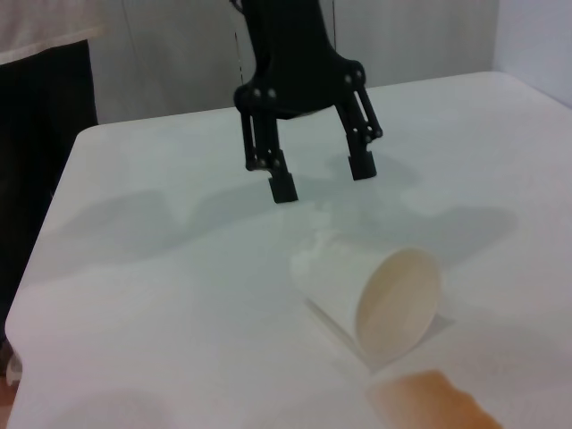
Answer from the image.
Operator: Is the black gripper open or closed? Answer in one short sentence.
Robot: The gripper is open.
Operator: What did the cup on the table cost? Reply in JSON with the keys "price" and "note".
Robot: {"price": null, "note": "The price can't be told from the photo."}
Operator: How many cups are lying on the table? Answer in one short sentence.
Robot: There is one cup lying on the table.
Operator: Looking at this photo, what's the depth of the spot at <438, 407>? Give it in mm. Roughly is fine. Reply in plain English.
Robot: It's about 316 mm away.
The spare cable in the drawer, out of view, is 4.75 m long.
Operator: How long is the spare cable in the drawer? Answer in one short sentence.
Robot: The spare cable is 4.75 m long.
